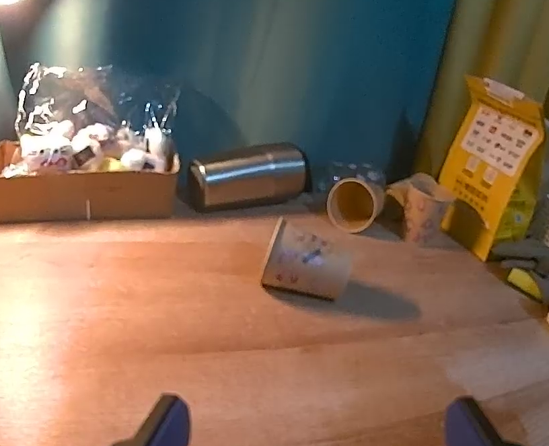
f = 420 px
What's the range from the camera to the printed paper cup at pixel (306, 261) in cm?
39.0
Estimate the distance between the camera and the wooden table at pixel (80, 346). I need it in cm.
30.1
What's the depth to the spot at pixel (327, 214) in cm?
61.0
